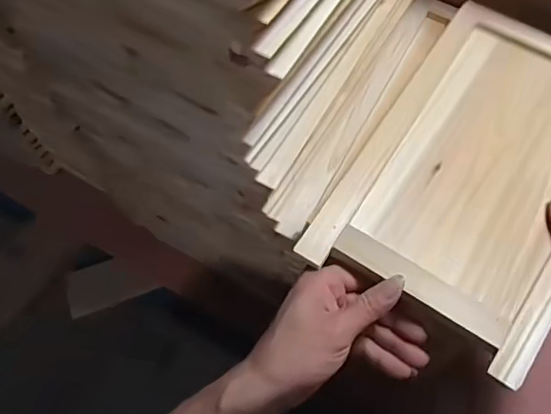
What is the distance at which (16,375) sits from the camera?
5.713 feet

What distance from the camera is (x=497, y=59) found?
531mm

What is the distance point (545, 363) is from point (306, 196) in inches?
18.46

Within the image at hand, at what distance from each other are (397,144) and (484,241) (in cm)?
12.5

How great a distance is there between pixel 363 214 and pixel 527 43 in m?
0.31

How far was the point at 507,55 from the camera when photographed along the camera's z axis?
0.53m

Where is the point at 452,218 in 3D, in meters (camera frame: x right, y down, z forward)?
(0.162, 0.011, 0.438)

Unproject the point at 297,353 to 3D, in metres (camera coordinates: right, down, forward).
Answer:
(0.019, 0.110, 0.382)

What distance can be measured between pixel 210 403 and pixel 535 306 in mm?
264

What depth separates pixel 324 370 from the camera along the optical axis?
37.9cm

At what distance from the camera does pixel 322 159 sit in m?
0.50

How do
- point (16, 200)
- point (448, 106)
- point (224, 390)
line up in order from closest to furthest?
point (224, 390) < point (448, 106) < point (16, 200)

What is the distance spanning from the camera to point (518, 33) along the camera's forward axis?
54.5 cm

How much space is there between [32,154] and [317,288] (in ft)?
1.95

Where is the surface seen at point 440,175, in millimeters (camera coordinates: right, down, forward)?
(158, -30, 460)

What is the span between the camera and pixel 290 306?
1.312ft

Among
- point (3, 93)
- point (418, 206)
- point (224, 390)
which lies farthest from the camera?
point (3, 93)

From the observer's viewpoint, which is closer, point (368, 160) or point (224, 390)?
point (224, 390)

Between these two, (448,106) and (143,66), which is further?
(448,106)

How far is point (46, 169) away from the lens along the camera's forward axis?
85.4cm

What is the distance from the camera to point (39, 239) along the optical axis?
0.84 m

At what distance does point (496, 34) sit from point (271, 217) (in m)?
0.34

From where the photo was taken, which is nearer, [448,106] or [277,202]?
[277,202]
